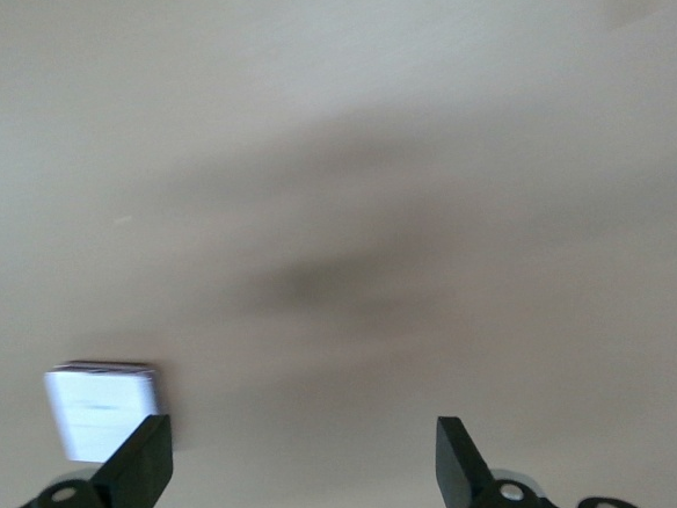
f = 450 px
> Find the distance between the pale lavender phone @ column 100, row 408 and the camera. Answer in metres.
0.333 metres
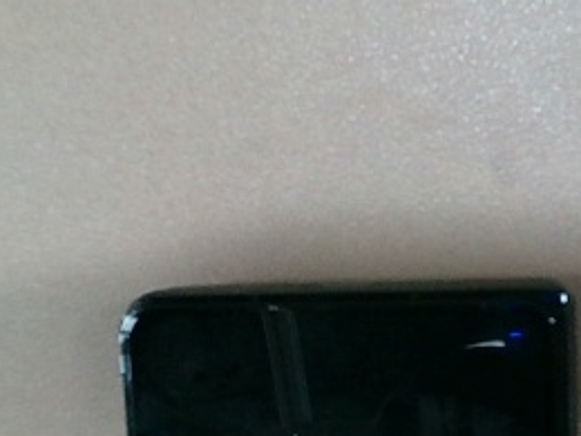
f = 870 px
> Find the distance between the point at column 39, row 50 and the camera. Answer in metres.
0.149 metres
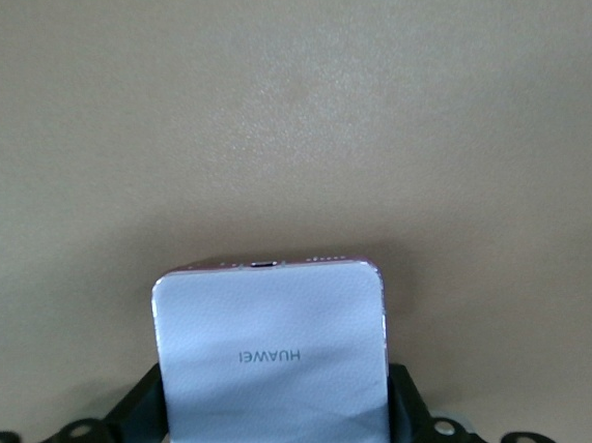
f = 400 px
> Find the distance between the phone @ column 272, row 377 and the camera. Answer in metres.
0.124 metres
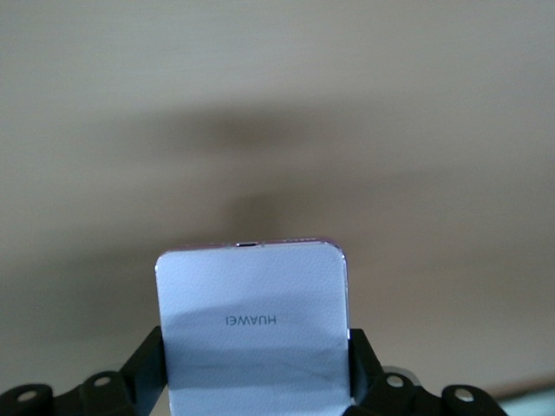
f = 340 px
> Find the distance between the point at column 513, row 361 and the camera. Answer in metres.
0.326 metres
